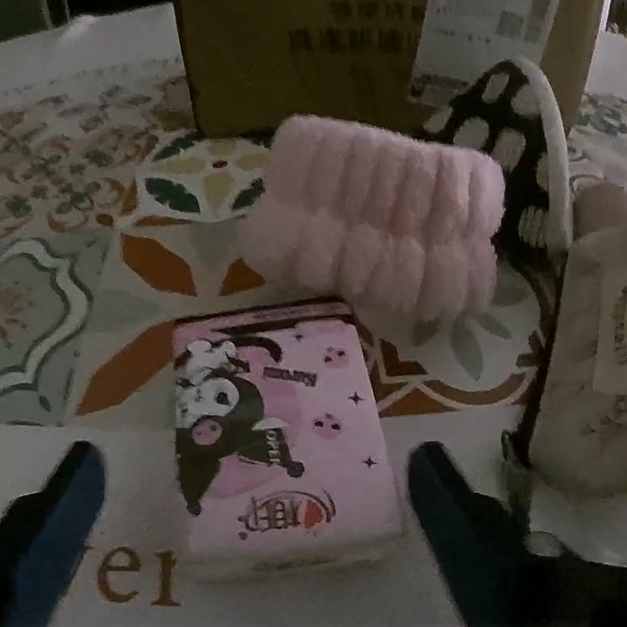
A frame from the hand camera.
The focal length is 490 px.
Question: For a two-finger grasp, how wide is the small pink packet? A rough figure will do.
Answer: around 5 cm

